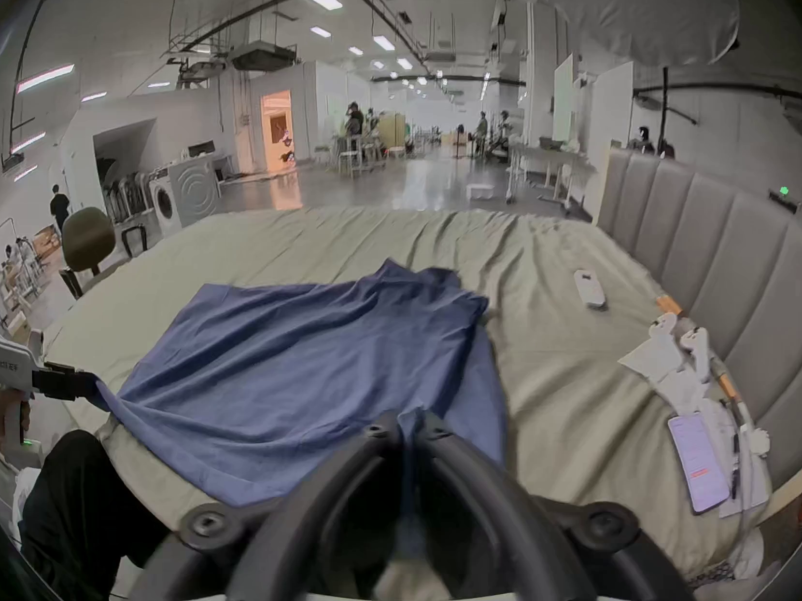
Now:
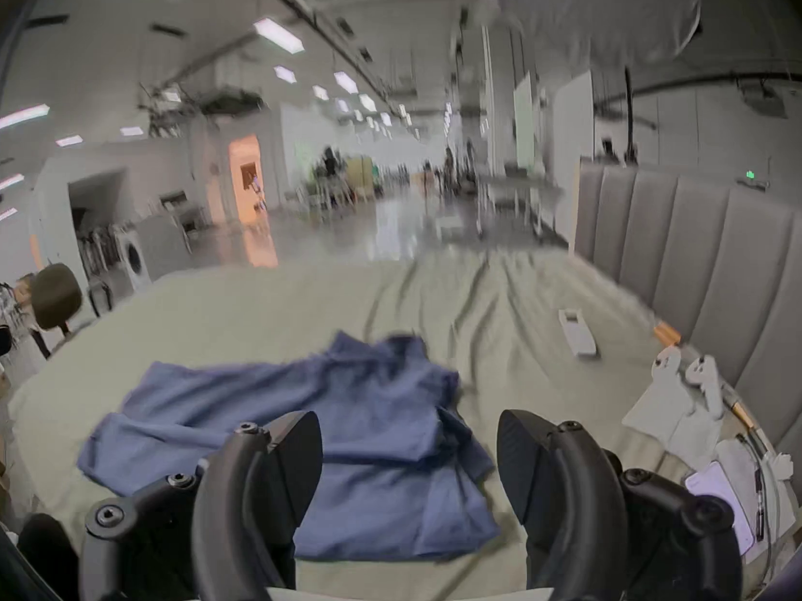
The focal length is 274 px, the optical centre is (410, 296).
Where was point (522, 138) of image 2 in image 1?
[559, 114]
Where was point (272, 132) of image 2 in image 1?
[304, 87]
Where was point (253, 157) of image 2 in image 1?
[284, 109]
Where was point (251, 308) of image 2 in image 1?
[297, 242]
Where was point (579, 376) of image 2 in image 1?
[587, 320]
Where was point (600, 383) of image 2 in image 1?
[604, 329]
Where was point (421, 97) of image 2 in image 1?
[460, 63]
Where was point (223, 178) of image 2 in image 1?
[253, 128]
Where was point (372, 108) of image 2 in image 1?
[409, 69]
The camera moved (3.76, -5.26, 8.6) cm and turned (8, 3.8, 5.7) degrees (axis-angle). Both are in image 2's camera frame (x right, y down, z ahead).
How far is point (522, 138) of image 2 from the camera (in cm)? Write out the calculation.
Match in image 1: (559, 114)
Lens distortion: too large to triangulate
Estimated depth ≈ 345.2 cm
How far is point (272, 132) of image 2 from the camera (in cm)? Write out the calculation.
Match in image 1: (304, 87)
Lens distortion: too large to triangulate
Estimated depth ≈ 578.7 cm
